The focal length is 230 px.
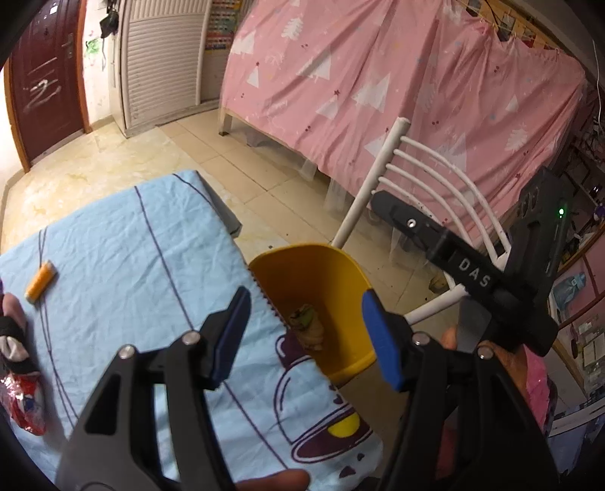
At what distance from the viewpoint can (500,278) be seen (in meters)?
0.091

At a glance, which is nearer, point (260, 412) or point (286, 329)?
point (260, 412)

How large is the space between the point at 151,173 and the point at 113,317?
149.0cm

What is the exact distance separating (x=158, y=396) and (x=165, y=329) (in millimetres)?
60

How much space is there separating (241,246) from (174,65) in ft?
5.573

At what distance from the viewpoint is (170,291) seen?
0.183 m

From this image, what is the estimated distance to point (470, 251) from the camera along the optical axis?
3.90 inches

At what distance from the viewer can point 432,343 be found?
0.233 feet

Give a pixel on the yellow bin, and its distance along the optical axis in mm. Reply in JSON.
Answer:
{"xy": [340, 287], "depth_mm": 444}

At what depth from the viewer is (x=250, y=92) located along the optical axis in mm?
1310

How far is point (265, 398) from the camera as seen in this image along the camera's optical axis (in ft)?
0.488

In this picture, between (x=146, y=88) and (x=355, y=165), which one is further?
(x=146, y=88)

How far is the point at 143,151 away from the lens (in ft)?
4.510

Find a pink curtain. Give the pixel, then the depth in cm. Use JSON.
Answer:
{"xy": [378, 76], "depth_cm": 93.1}

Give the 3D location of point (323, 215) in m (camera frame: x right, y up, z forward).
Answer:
(0.107, 0.140, 1.405)

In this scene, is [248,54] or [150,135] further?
[150,135]

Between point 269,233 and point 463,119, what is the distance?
1.181 metres

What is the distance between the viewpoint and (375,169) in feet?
1.562

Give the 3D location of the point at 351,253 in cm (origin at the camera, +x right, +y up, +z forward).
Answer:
(25.0, -7.9, 127.3)
